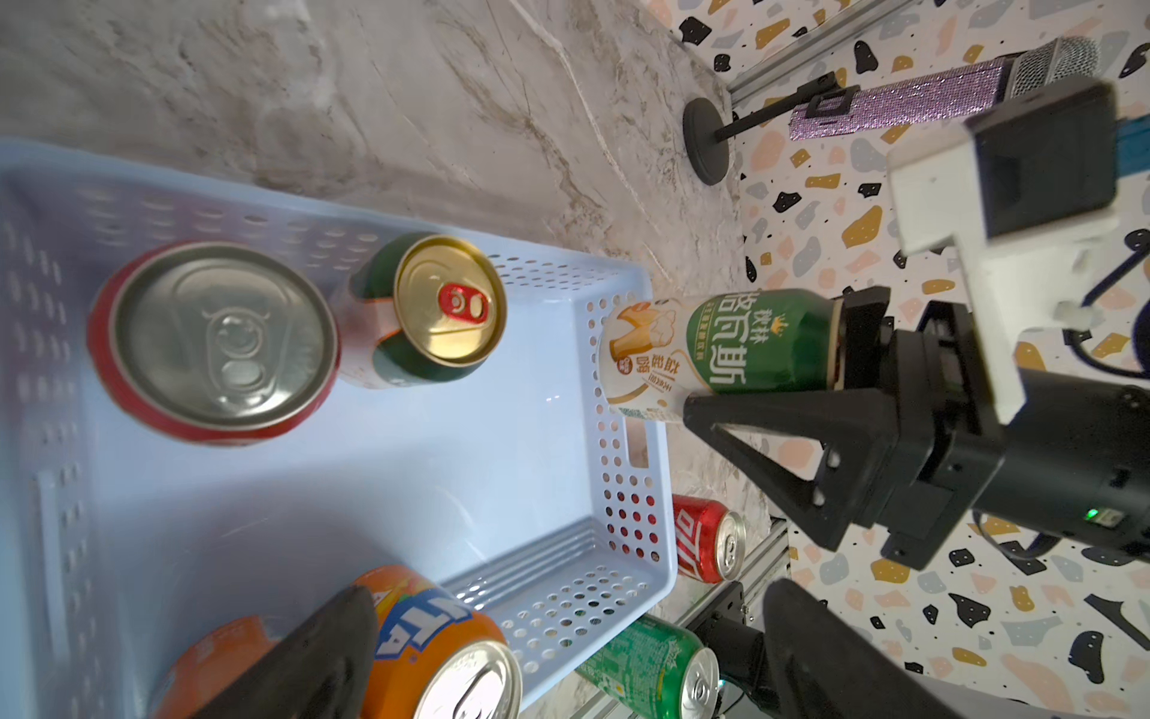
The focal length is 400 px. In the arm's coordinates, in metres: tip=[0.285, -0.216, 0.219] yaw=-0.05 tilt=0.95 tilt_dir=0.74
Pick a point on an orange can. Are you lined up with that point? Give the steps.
Orange can: at (445, 670)
Spot straight below the gripper: (327, 507)
Error right in the image ≈ 0.019 m
Error up in the image ≈ -0.050 m
Image right, in the arm's axes = (cos(yaw), sin(yaw)) = (cos(-0.05), sin(-0.05)) = (0.999, -0.050)
Image up, in the arm's axes = (-sin(yaw), cos(yaw)) = (0.050, 0.999)
Move = error right × image right + error up × image up = 0.019 × (0.999, -0.050) + (-0.050) × (0.050, 0.999) = (0.016, -0.051) m
Goal = tip + move = (0.285, -0.216) + (0.016, -0.051) = (0.301, -0.267) m
Distance to move = √(0.016² + (-0.051)²) = 0.053 m
Lined up (within 0.02 m)? 0.053 ≥ 0.02, so no
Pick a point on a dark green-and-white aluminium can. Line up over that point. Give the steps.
Dark green-and-white aluminium can: at (421, 305)
Spot straight below the gripper: (327, 507)
Error right in the image ≈ -0.001 m
Error up in the image ≈ 0.086 m
Image right, in the arm's axes = (cos(yaw), sin(yaw)) = (cos(-0.05), sin(-0.05)) = (0.999, -0.050)
Image up, in the arm's axes = (-sin(yaw), cos(yaw)) = (0.050, 0.999)
Move = error right × image right + error up × image up = -0.001 × (0.999, -0.050) + 0.086 × (0.050, 0.999) = (0.003, 0.086) m
Goal = tip + move = (0.285, -0.216) + (0.003, 0.086) = (0.288, -0.130) m
Distance to move = √(0.003² + 0.086²) = 0.086 m
Lined up before the move (within 0.02 m)? 0.086 ≥ 0.02, so no
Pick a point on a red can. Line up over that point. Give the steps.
Red can: at (708, 528)
Spot straight below the gripper: (327, 507)
Error right in the image ≈ 0.254 m
Error up in the image ≈ -0.032 m
Image right, in the arm's axes = (cos(yaw), sin(yaw)) = (cos(-0.05), sin(-0.05)) = (0.999, -0.050)
Image up, in the arm's axes = (-sin(yaw), cos(yaw)) = (0.050, 0.999)
Move = error right × image right + error up × image up = 0.254 × (0.999, -0.050) + (-0.032) × (0.050, 0.999) = (0.252, -0.045) m
Goal = tip + move = (0.285, -0.216) + (0.252, -0.045) = (0.537, -0.261) m
Distance to move = √(0.252² + (-0.045)²) = 0.256 m
Lined up before the move (within 0.02 m)? 0.256 ≥ 0.02, so no
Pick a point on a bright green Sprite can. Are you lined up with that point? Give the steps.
Bright green Sprite can: at (653, 667)
Spot straight below the gripper: (327, 507)
Error right in the image ≈ 0.199 m
Error up in the image ≈ -0.119 m
Image right, in the arm's axes = (cos(yaw), sin(yaw)) = (cos(-0.05), sin(-0.05)) = (0.999, -0.050)
Image up, in the arm's axes = (-sin(yaw), cos(yaw)) = (0.050, 0.999)
Move = error right × image right + error up × image up = 0.199 × (0.999, -0.050) + (-0.119) × (0.050, 0.999) = (0.193, -0.129) m
Goal = tip + move = (0.285, -0.216) + (0.193, -0.129) = (0.478, -0.345) m
Distance to move = √(0.193² + (-0.129)²) = 0.232 m
Lined up (within 0.02 m)? 0.232 ≥ 0.02, so no
